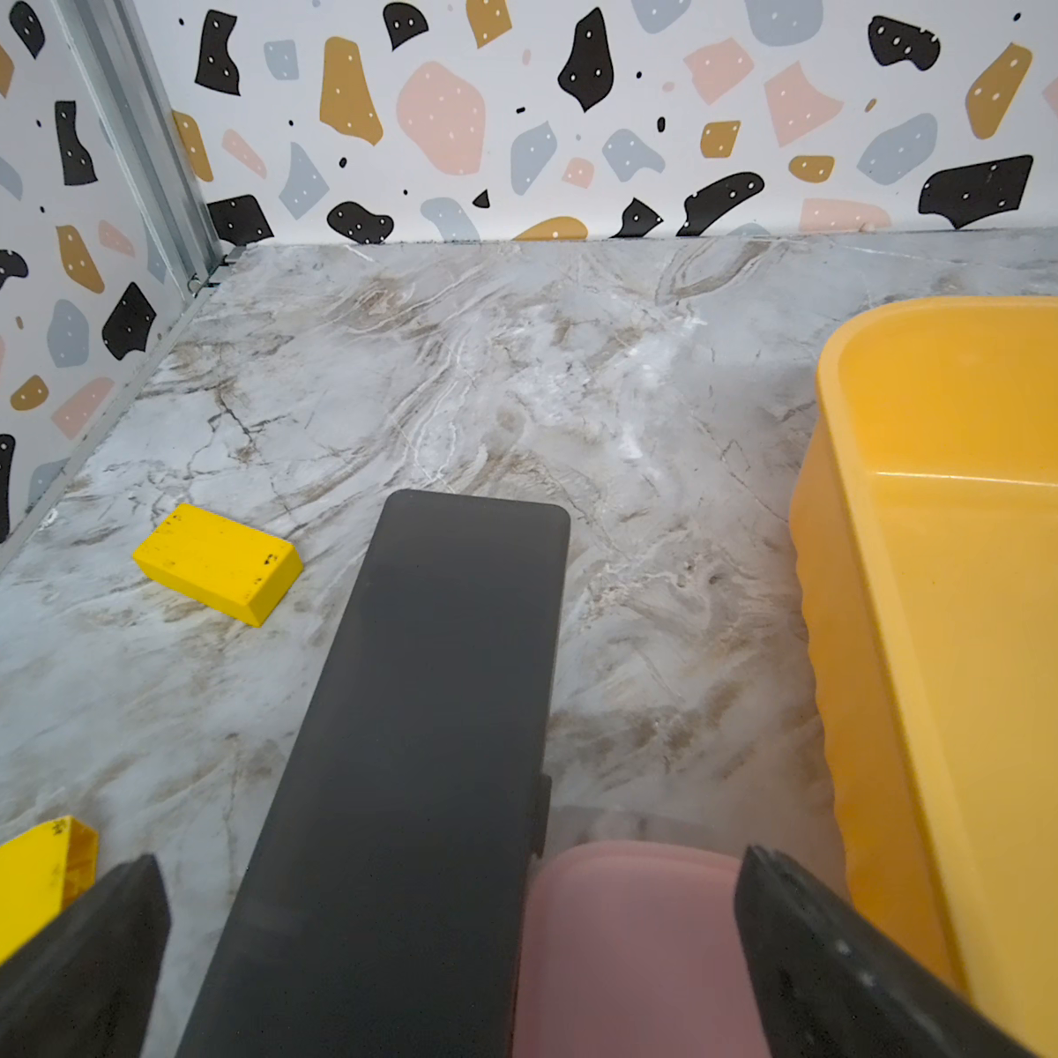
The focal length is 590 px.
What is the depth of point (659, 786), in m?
0.173
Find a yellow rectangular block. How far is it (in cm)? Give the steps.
Pixel: (217, 560)
Opposite edges: (199, 600), (235, 522)
Size in pixels = √((235 − 199)² + (600 − 522)²) = 86 px
Physical size ≈ 3.2 cm
Distance = focal length × physical size ÷ size in pixels = 590 × 3.2 ÷ 86 = 22.0 cm
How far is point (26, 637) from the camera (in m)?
0.231
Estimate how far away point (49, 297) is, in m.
0.351
